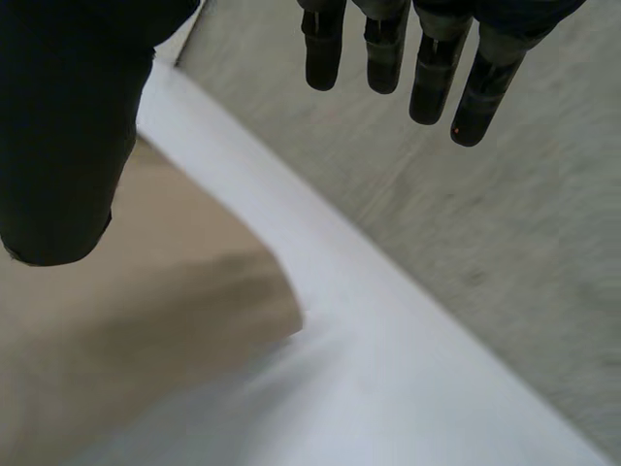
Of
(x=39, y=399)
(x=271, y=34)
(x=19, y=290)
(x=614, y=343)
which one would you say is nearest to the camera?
(x=39, y=399)

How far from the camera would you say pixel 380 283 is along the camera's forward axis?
0.529 m

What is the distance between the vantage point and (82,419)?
16.8cm

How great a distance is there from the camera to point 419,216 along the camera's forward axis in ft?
2.085

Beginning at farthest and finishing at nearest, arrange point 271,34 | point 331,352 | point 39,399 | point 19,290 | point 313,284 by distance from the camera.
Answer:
point 271,34 → point 313,284 → point 331,352 → point 19,290 → point 39,399

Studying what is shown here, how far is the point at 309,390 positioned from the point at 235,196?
0.267 m

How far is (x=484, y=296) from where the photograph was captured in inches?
23.31

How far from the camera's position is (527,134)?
0.554 metres

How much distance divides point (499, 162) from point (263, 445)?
0.528m

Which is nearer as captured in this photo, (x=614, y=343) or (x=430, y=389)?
(x=430, y=389)

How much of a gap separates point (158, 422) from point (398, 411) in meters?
0.200

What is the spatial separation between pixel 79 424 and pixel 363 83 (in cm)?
64.3

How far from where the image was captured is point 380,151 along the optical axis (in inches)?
26.09

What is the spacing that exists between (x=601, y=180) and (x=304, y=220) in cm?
40.9

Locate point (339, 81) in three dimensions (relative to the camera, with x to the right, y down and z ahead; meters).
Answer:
(0.058, -0.271, 0.694)

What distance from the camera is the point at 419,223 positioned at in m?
0.636

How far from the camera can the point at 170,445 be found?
0.601 feet

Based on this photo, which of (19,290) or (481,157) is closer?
(19,290)

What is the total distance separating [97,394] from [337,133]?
601 mm

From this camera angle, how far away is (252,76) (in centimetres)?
78.8

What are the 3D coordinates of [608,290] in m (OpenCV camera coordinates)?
(0.411, 0.083, 0.516)

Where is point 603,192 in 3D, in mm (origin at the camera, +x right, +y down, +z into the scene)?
(402, -51, 514)
